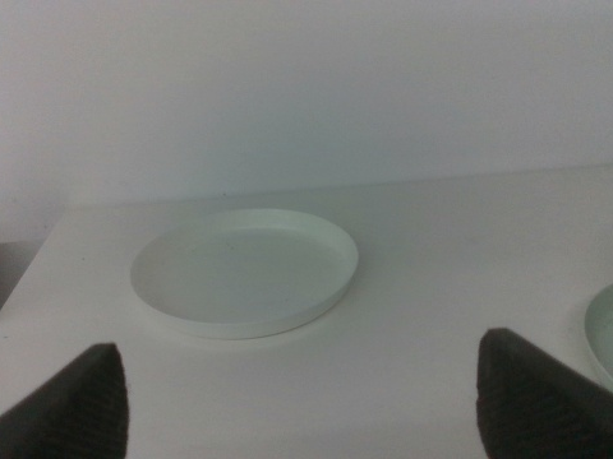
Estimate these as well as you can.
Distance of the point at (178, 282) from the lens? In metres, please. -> 0.476 m from the camera.
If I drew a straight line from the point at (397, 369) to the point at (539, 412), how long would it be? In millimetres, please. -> Estimated: 286 mm.
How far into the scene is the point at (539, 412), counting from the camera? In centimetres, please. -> It's roughly 9.4 cm from the lens.
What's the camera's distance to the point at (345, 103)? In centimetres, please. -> About 60.7 cm.
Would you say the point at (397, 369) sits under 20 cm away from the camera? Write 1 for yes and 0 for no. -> 0
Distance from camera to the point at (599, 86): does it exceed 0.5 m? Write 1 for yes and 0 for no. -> 1
